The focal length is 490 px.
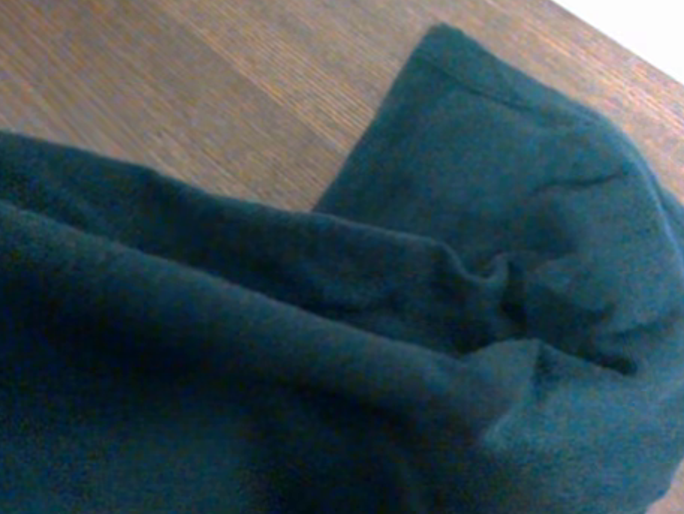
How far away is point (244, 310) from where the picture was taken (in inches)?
7.10

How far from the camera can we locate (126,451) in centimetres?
17.2

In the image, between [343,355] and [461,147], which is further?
[461,147]

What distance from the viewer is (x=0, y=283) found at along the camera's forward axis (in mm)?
181

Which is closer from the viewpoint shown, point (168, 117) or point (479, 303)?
point (479, 303)

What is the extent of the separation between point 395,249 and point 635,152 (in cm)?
12.5

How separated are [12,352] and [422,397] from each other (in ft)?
0.509

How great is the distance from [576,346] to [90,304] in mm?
188

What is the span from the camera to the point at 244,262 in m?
0.219

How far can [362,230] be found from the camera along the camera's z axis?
0.727ft

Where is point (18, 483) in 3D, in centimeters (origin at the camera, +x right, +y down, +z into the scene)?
(-11.1, 7.7, 16.3)

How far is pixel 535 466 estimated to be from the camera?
0.561ft

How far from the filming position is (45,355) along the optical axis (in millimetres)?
181

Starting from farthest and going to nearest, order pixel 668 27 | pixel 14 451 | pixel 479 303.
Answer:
pixel 668 27 > pixel 479 303 > pixel 14 451

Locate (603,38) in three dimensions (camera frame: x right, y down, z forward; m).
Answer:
(0.142, -0.118, 0.263)

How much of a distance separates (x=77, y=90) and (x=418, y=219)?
199 mm

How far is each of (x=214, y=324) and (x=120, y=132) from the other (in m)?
0.137

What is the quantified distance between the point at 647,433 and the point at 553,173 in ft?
0.370

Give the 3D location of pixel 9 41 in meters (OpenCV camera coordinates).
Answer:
(-0.192, -0.125, 0.272)

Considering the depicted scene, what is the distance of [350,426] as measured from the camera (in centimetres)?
18.1

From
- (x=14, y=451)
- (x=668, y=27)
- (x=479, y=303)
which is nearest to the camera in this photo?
(x=14, y=451)

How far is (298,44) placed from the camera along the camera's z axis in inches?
10.47

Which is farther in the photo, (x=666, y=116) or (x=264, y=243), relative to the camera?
(x=666, y=116)
